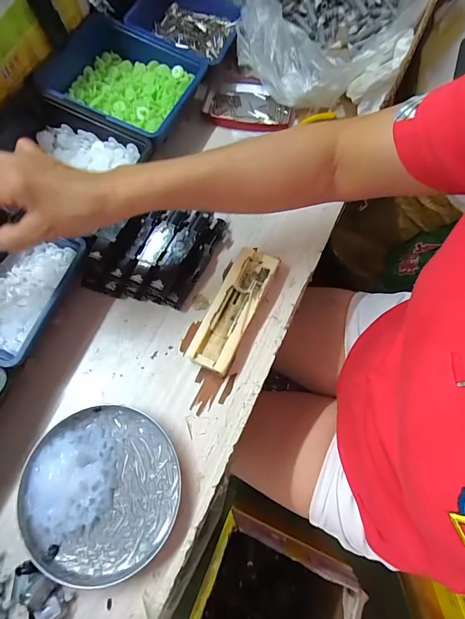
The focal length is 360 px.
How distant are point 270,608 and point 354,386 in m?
0.69

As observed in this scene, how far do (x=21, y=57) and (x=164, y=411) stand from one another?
438mm

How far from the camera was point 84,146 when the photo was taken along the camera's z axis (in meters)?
0.43

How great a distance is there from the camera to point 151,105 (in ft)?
1.50

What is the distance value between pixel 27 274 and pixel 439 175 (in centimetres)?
38.7

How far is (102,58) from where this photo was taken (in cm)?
47.7

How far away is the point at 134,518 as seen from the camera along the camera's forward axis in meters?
0.33

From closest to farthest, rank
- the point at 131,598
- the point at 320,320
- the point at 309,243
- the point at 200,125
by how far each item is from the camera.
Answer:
the point at 131,598 → the point at 309,243 → the point at 200,125 → the point at 320,320

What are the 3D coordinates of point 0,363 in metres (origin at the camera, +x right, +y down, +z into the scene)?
(-0.211, 0.050, 0.325)

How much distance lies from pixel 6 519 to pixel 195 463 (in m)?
0.18

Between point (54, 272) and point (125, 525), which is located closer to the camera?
point (125, 525)

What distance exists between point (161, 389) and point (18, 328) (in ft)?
0.51

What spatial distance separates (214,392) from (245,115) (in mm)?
381

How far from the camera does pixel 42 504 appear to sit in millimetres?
318

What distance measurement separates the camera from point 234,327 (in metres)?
0.37

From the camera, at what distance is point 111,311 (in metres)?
0.40

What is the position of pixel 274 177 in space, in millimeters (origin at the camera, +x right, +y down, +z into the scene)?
(37, -117, 317)

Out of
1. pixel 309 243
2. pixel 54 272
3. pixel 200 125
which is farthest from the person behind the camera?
pixel 200 125

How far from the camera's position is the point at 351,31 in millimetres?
528

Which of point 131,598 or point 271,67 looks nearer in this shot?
point 131,598

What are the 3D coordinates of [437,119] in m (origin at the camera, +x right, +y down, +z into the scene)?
(0.136, -0.126, 0.236)

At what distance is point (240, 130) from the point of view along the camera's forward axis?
19.02 inches
